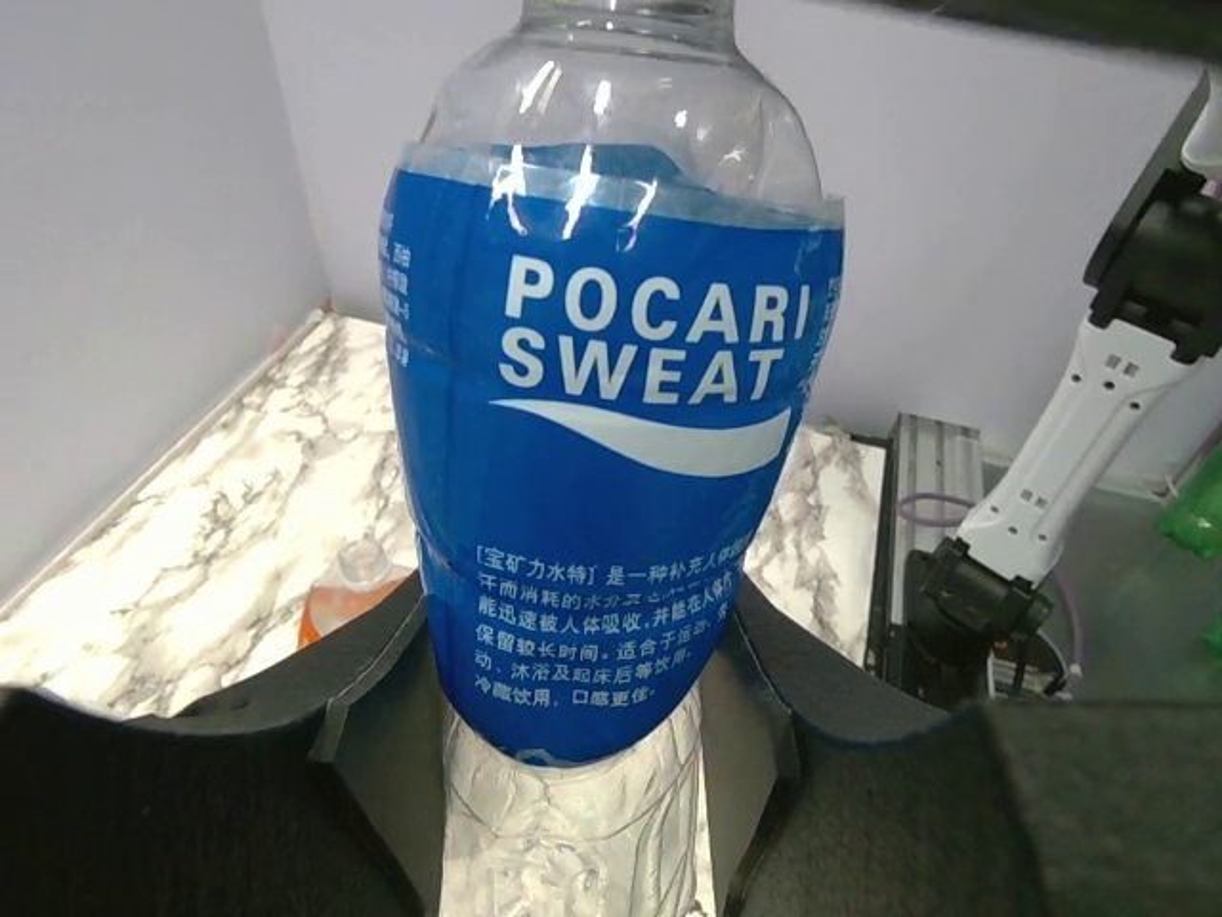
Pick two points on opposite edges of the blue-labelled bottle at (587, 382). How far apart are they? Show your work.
Actual size ~ 5.1 cm
Edge pixels: (392, 382), (810, 382)
Size in the image = 810 - 392 = 418 px
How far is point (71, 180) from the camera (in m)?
0.613
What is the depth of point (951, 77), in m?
0.631
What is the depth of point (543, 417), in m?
0.080
